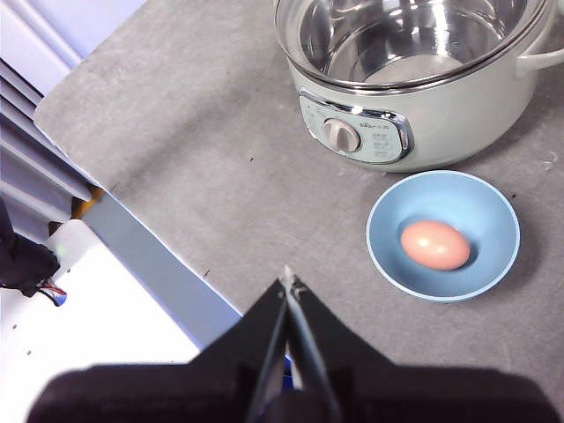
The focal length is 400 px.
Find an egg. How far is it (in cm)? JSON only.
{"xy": [432, 242], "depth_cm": 35.0}
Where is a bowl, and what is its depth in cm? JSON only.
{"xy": [456, 198], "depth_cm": 37.1}
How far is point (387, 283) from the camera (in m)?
0.385
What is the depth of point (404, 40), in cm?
46.1
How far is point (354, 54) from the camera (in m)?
0.457
